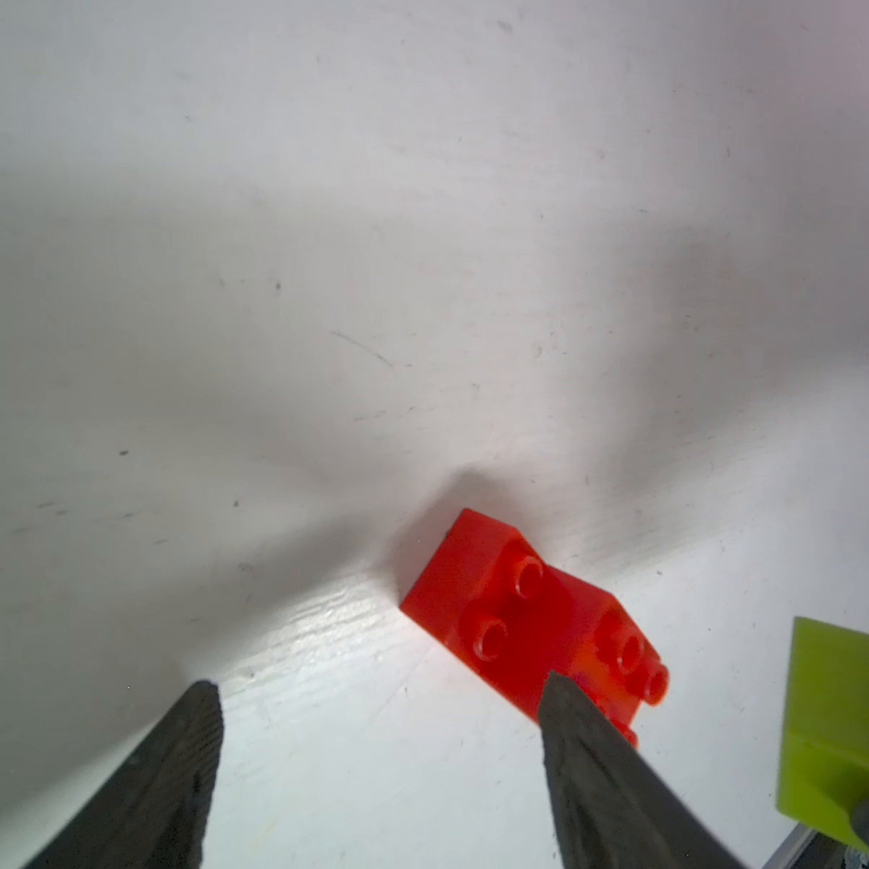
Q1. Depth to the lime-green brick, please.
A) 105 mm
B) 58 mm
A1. A) 105 mm

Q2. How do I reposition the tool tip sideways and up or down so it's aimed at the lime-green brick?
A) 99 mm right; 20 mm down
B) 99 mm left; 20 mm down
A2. A) 99 mm right; 20 mm down

